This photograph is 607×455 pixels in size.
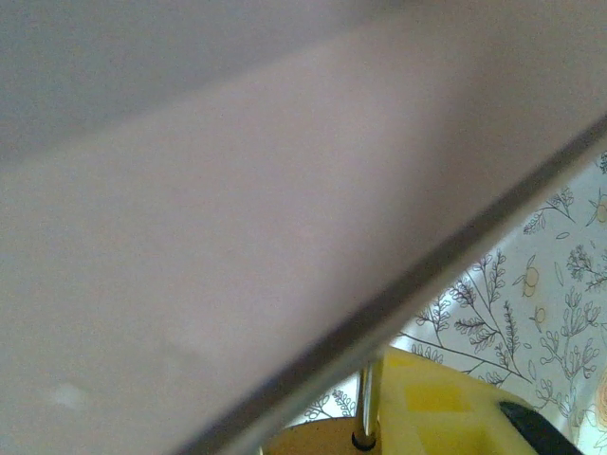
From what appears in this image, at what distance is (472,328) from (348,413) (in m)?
0.064

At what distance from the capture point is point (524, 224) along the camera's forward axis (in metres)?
0.163

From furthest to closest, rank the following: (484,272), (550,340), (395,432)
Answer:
(550,340) > (484,272) > (395,432)

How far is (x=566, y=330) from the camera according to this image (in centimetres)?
18.2

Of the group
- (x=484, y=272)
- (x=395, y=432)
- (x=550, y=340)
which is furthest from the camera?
(x=550, y=340)

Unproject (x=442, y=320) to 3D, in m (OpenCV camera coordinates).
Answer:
(0.052, 0.036, 0.142)

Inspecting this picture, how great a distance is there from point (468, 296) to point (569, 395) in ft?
0.322

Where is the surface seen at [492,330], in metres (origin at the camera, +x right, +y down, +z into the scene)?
(0.079, 0.043, 0.156)

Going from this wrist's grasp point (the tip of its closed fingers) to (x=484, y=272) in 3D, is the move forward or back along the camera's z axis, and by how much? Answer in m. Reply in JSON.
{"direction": "forward", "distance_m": 0.058}

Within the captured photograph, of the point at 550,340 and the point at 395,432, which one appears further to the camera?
the point at 550,340

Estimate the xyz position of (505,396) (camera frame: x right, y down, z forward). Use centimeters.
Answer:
(3.5, 3.0, 6.5)

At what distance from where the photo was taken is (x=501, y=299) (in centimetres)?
15.8

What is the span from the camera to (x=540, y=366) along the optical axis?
0.173 meters

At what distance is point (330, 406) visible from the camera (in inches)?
4.71

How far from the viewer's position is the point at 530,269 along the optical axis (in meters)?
0.166

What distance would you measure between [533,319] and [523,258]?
0.031 metres

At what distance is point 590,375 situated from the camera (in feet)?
0.639

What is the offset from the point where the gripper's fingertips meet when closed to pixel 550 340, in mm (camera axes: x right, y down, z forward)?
(116, 20, 82)

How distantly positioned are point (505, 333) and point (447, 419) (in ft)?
0.397

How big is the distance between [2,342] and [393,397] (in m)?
0.077

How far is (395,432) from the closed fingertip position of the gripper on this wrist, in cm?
4.0

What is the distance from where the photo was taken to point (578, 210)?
182 mm

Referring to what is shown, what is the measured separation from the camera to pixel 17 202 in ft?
0.237

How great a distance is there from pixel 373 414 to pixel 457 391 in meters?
0.016
